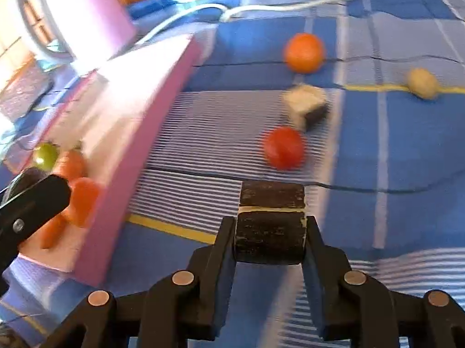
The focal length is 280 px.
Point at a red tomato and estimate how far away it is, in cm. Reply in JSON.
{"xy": [282, 144], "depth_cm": 17.9}
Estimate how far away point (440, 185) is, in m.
0.15
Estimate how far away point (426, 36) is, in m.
0.27
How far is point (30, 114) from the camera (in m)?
0.45
